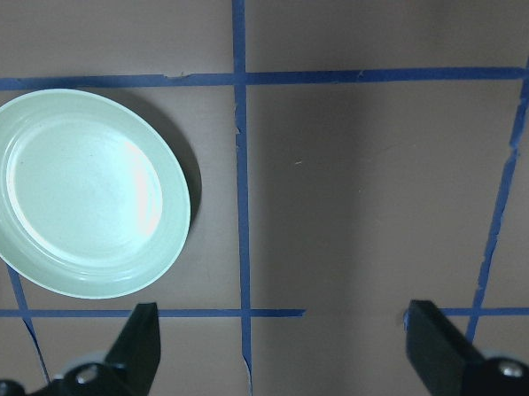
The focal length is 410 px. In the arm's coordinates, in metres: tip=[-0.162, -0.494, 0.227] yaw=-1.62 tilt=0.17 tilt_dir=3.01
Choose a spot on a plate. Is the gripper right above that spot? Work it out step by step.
Plate: at (79, 190)
Spot straight below the gripper: (273, 162)
Gap right in the image ≈ -0.178 m
Gap up in the image ≈ -0.023 m
Image right, in the arm's axes = (cos(yaw), sin(yaw)) = (cos(-1.62), sin(-1.62)) = (-0.049, -0.999)
Image up, in the arm's axes = (-sin(yaw), cos(yaw)) = (0.999, -0.049)
Move = gap right · image right + gap up · image up = -0.178 · (-0.049, -0.999) + (-0.023) · (0.999, -0.049) = (-0.014, 0.179) m
Goal = tip + move = (-0.162, -0.494) + (-0.014, 0.179) = (-0.176, -0.315) m
Distance to move = √((-0.014)² + 0.179²) = 0.180 m
Lined up (within 0.02 m)? 0.180 ≥ 0.02, so no
